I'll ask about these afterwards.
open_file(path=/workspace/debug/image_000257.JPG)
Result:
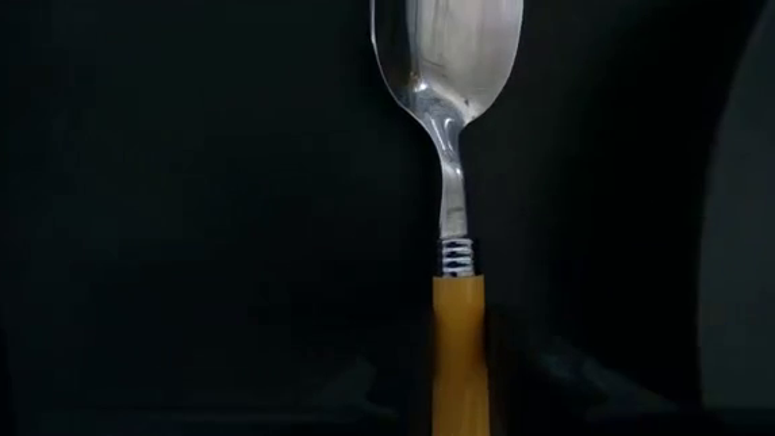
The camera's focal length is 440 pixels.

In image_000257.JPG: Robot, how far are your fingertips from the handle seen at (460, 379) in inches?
0.5

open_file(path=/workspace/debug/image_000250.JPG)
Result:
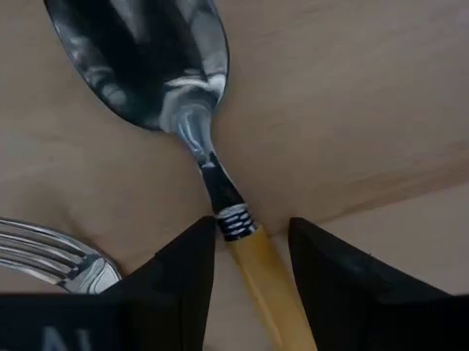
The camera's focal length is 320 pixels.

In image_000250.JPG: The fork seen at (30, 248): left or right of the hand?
left

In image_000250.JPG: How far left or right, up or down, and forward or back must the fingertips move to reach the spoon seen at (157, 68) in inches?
left: 1.2 / up: 2.1 / back: 0.0

